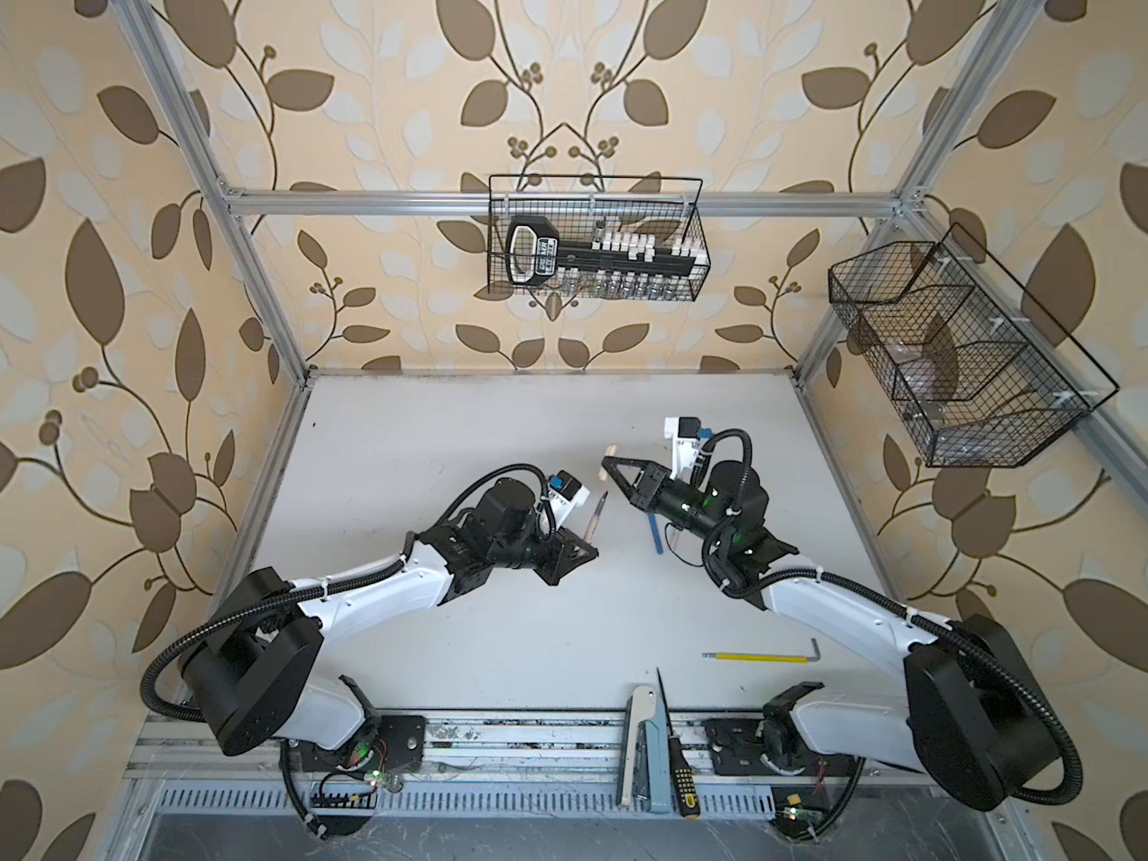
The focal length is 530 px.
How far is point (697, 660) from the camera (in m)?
0.827
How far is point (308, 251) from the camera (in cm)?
102.7
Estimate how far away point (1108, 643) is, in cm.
62.4
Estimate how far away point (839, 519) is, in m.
1.000
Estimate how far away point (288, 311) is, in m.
1.138
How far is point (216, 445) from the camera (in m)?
0.961
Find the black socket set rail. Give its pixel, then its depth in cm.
(618, 263), 83.5 cm
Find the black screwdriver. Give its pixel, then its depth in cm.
(686, 794), 69.0 cm
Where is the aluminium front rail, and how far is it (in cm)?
(346, 770), 66.6 cm
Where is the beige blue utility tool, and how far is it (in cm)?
(641, 718), 74.9 cm
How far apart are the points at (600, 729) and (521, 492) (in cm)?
39.7
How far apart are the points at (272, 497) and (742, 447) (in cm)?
87.1
